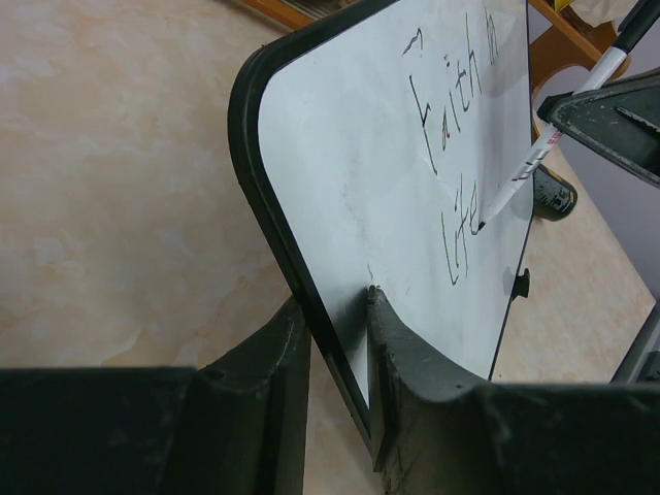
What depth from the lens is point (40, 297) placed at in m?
0.21

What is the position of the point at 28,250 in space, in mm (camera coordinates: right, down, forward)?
(-164, 1, 212)

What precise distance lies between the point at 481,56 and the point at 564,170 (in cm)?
55.6

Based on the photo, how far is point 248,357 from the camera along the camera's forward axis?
0.08 metres

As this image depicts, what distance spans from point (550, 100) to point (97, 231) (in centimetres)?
28.3

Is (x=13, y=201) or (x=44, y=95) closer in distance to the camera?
(x=13, y=201)

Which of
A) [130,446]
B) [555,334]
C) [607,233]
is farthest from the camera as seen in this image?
[607,233]

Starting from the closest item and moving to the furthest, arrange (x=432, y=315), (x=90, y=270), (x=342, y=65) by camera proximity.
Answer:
(x=342, y=65) < (x=432, y=315) < (x=90, y=270)

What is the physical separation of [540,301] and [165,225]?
42.5 centimetres

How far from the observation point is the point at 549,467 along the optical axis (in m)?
0.03

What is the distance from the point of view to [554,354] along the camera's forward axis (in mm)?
447

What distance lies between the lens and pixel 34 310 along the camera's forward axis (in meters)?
0.20

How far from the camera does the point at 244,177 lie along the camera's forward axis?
9.5 centimetres

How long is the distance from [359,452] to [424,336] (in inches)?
4.84

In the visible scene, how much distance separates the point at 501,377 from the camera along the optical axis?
0.38 meters

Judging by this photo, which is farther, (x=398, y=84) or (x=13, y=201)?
(x=13, y=201)

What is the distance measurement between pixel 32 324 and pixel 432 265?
203 mm

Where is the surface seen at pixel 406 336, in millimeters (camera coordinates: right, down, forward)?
(17, 21, 96)

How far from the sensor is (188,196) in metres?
0.28

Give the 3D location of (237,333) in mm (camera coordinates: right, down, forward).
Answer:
(-62, 54, 257)

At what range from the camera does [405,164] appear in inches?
6.56

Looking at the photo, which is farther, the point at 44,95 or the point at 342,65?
the point at 44,95

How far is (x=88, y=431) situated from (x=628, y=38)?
0.966ft
